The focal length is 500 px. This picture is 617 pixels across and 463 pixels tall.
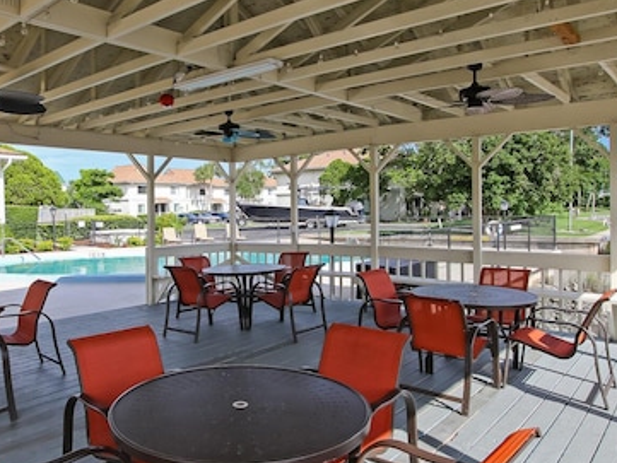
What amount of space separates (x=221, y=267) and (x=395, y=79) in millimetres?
3233

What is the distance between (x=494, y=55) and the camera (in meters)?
4.17

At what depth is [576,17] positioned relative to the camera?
330 centimetres

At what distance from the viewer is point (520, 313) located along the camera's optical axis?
506cm

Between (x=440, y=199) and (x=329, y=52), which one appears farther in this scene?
(x=440, y=199)

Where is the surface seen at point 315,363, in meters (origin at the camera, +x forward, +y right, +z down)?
(4.91, 0.04, 1.26)

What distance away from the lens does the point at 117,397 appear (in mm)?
2284

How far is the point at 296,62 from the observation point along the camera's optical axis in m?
4.93

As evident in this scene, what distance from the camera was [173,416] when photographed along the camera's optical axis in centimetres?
192

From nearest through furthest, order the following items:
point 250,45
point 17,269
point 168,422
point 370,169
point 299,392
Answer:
1. point 168,422
2. point 299,392
3. point 250,45
4. point 370,169
5. point 17,269

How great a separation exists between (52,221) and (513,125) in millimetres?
16572

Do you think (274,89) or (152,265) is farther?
(152,265)

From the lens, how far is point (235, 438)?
1743 millimetres

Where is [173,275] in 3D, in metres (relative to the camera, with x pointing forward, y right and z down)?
(5.94, -1.64, 0.53)

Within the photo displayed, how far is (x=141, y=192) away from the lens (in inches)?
1391

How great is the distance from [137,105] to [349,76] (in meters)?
2.96

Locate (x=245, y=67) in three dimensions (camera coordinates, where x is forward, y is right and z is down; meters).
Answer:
(4.02, -0.53, -1.33)

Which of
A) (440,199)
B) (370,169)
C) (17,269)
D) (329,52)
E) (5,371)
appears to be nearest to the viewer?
(5,371)

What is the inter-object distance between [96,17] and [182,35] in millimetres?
709

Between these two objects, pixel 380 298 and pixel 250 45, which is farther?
pixel 380 298

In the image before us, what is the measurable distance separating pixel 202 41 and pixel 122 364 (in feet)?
7.99

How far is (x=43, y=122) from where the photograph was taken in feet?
21.1

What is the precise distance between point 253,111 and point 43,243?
46.0 ft
